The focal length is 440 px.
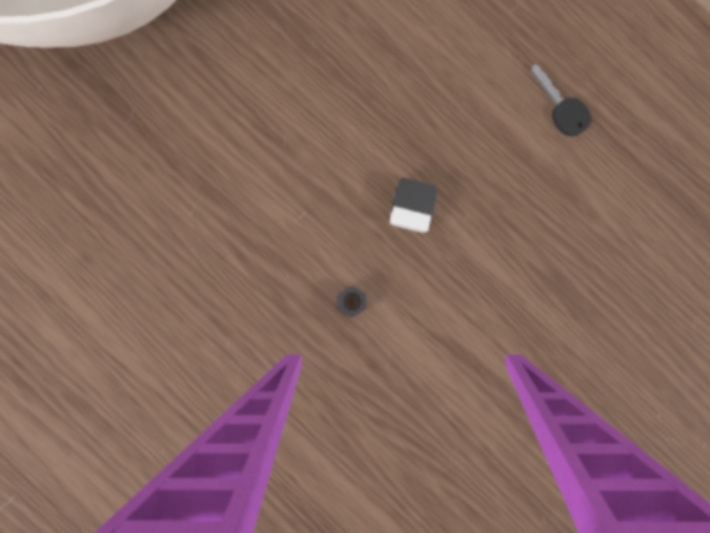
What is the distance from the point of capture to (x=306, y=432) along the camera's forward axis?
257 millimetres

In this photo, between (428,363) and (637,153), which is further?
(637,153)

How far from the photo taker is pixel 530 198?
0.283 metres

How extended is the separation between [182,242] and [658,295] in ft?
0.992

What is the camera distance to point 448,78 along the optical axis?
0.942 feet

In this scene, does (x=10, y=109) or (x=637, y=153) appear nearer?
(x=10, y=109)

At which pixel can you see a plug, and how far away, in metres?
[413, 204], 0.265 metres

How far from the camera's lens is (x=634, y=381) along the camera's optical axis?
0.275m

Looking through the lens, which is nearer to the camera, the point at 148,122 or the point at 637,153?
the point at 148,122

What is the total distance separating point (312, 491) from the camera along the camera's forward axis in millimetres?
254

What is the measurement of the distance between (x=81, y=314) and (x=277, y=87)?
0.173 metres

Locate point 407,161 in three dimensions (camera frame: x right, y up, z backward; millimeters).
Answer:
(34, 67, -279)

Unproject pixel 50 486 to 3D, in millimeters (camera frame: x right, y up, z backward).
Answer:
(-157, -114, -245)

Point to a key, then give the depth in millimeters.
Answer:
[564, 109], 287 millimeters

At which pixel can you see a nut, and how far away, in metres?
(360,297), 0.259 metres

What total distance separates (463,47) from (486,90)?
0.033 metres

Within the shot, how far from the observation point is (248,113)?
274mm

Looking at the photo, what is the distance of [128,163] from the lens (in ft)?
0.870

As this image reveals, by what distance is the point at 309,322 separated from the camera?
0.865 feet

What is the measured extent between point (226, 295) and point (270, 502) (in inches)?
4.61
